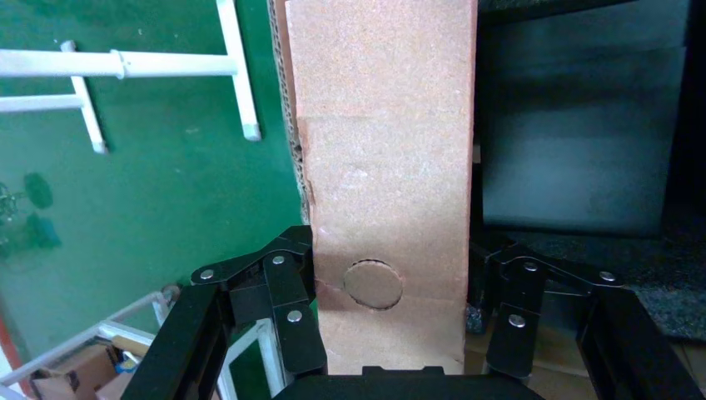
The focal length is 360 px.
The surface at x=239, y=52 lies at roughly 127.5 cm from the camera.
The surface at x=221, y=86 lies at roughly 136.9 cm from the camera.
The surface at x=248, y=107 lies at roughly 134.1 cm from the camera.
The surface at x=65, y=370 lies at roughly 132.7 cm from the camera.
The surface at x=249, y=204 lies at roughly 152.0 cm from the camera.
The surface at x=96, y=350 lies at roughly 141.3 cm from the camera.
